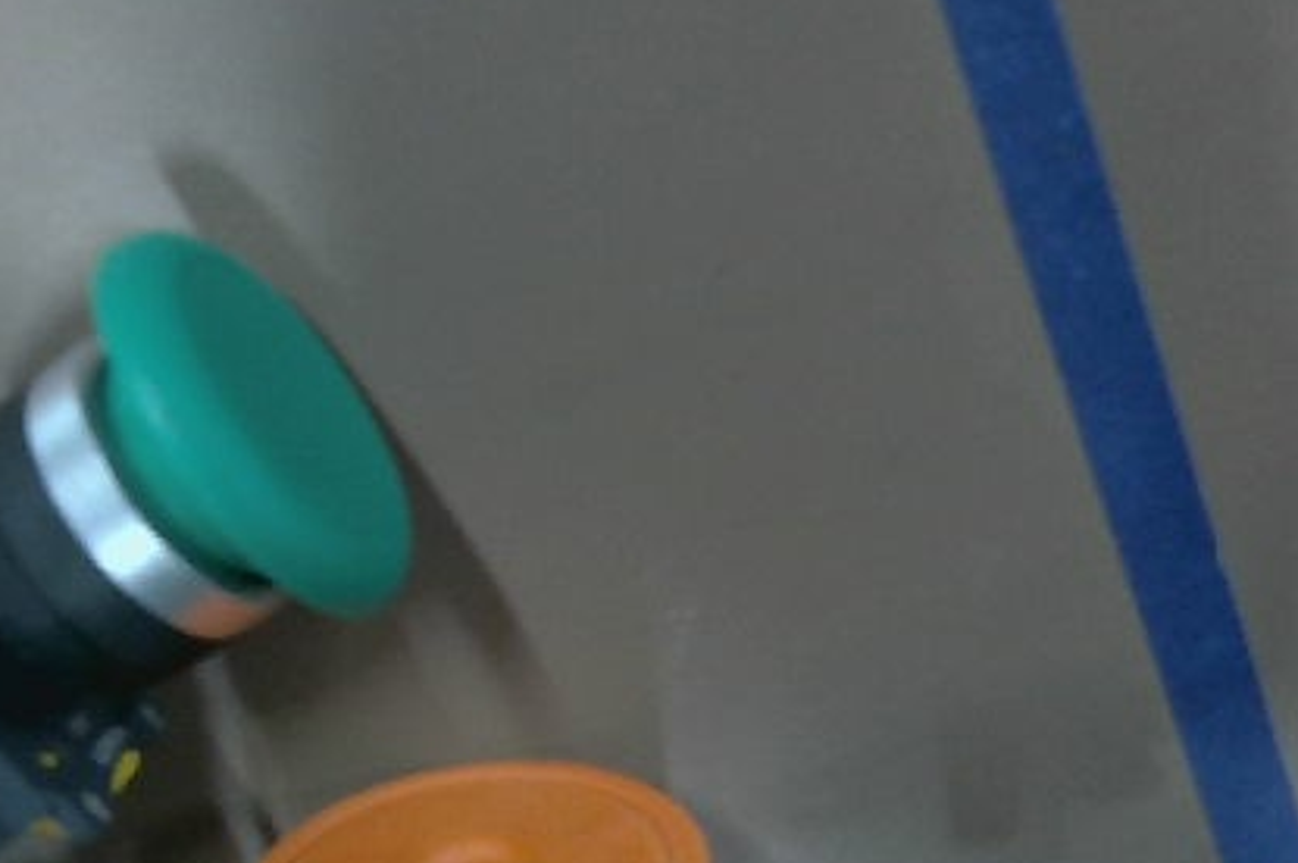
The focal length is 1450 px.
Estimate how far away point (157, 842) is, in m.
0.169
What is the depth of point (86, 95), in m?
0.140
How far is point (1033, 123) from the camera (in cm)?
14.2
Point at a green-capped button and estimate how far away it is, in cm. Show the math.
Position in the image: (248, 445)
Edge pixels: (106, 258), (369, 608)
Apparent span = √((369 - 106)² + (608 - 258)²) = 438 px
Actual span ≈ 3.7 cm
Depth = focal length · actual span / apparent span = 1450 · 3.7 / 438 = 12.2 cm
